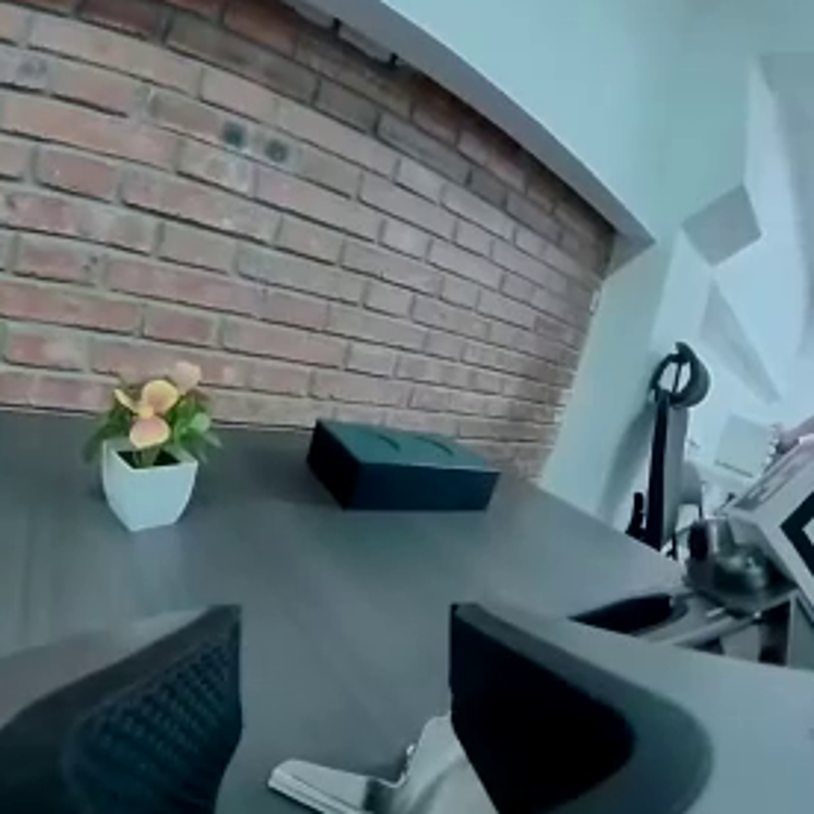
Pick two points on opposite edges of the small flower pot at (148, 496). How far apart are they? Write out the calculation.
Real size ≈ 7.9 cm
Edges: (104, 485), (193, 485)
Size in pixels = 193 − 104 = 89 px
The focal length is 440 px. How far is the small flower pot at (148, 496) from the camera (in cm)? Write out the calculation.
Depth = focal length × real size ÷ size in pixels = 440 × 7.9 ÷ 89 = 39.1 cm
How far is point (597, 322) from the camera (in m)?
1.22
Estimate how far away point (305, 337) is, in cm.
74.5
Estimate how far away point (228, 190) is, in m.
0.60
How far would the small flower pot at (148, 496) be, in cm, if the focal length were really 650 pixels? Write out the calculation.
Depth = focal length × real size ÷ size in pixels = 650 × 7.9 ÷ 89 = 57.7 cm
